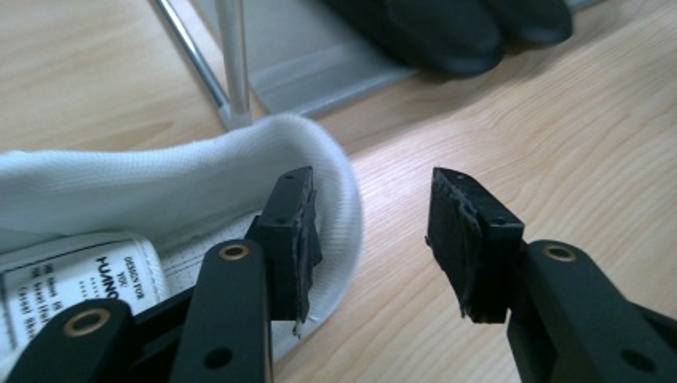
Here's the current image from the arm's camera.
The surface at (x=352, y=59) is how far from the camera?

Approximately 10.0 inches

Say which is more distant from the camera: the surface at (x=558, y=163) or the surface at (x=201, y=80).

The surface at (x=558, y=163)

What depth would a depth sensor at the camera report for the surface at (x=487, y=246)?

Approximately 2.9 inches

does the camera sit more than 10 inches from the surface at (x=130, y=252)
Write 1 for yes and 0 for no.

0

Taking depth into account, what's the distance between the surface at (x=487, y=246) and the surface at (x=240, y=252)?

Approximately 2.1 inches

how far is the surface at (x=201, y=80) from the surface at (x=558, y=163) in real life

Approximately 10.3 inches

